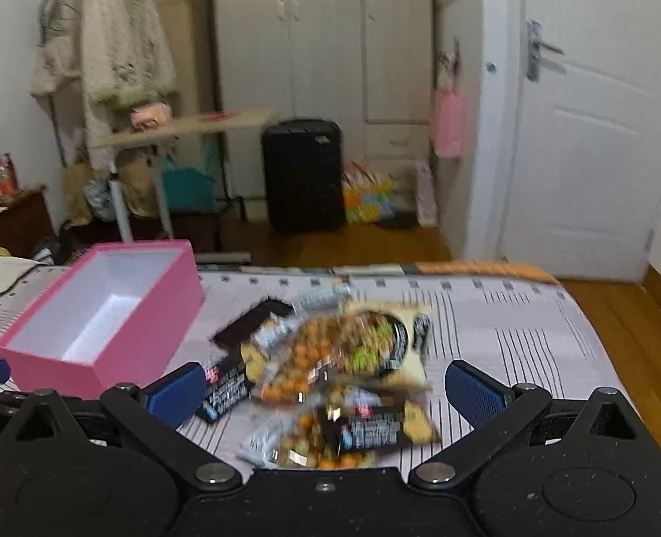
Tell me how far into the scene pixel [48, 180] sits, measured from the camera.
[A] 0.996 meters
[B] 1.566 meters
[B] 1.566 meters
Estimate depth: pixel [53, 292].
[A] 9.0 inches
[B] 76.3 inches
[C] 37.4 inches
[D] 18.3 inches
[D] 18.3 inches
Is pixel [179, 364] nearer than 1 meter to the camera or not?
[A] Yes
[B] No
[A] Yes
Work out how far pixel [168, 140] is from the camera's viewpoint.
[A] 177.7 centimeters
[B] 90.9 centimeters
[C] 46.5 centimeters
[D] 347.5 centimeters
[A] 177.7 centimeters
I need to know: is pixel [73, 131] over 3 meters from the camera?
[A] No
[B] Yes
[A] No
